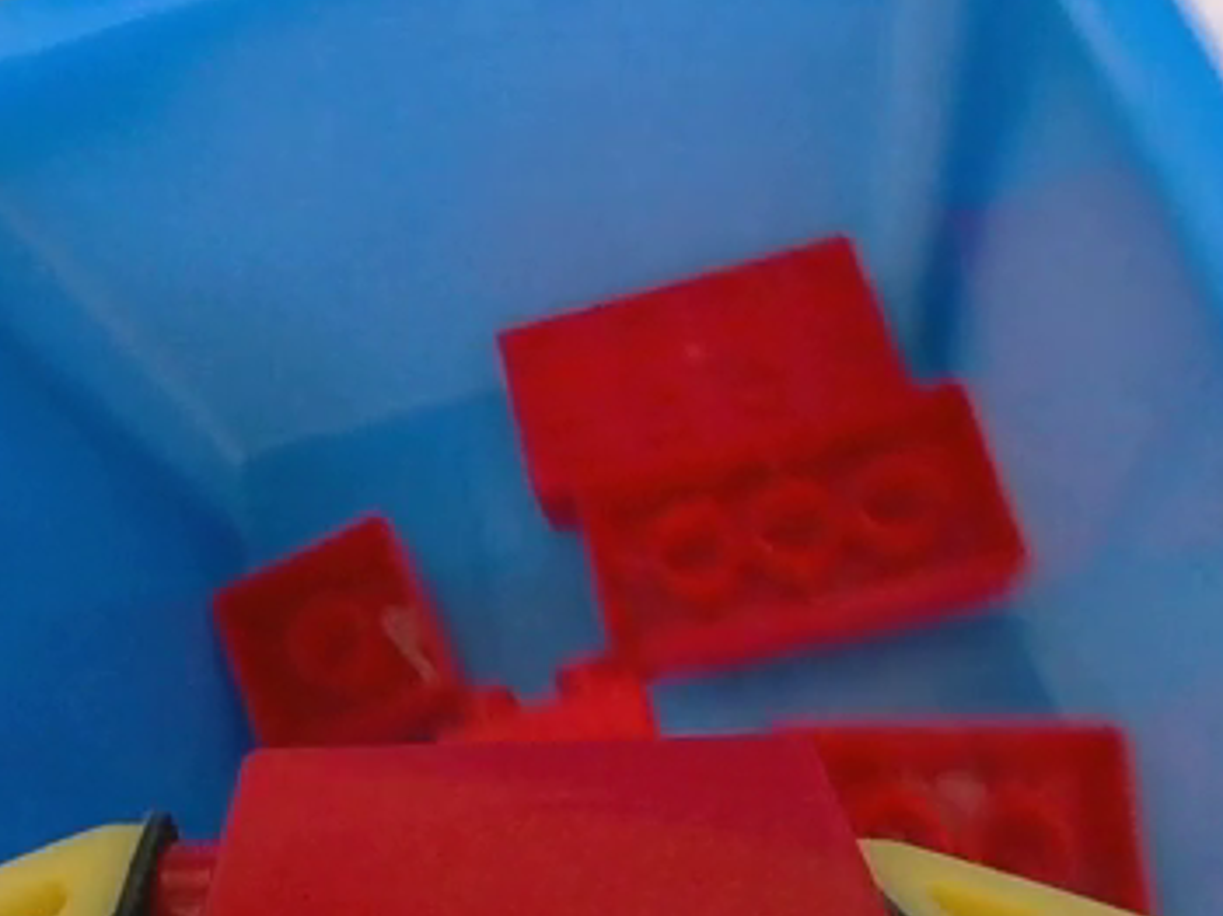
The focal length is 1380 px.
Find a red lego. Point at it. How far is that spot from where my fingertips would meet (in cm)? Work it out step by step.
Where the fingertips would meet: at (517, 915), depth ≈ 9.4 cm
Red lego: at (333, 634), depth ≈ 21.7 cm
Ahead = object depth − fingertip depth = 21.7 − 9.4 = 12.3 cm
Right of the fingertips ≈ -2.7 cm
Down from the fingertips ≈ 0.2 cm
Distance = √(ahead² + right² + down²) = √(12.3² + (-2.7)² + 0.2²) = 12.6 cm
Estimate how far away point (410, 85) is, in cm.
18.1
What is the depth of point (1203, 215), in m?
0.130
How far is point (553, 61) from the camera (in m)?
0.183
